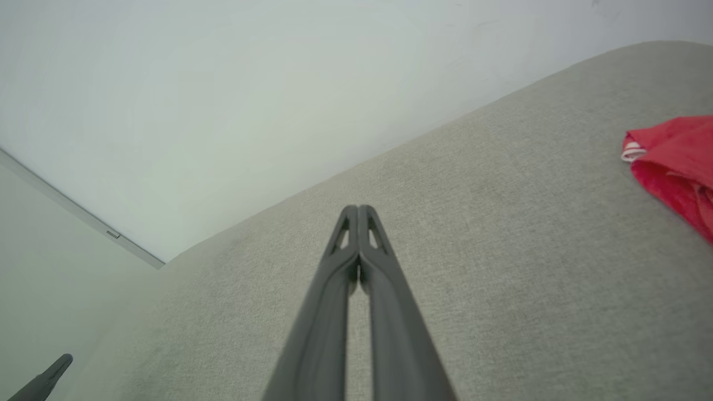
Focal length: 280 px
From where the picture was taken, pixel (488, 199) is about 26.1 centimeters away.
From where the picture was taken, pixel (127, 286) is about 90.5 centimeters away.
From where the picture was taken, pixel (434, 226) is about 26.9 centimeters away.
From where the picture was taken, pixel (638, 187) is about 19.6 centimeters away.
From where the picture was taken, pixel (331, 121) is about 62.1 centimeters away.
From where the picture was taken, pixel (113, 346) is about 47.2 centimeters away.
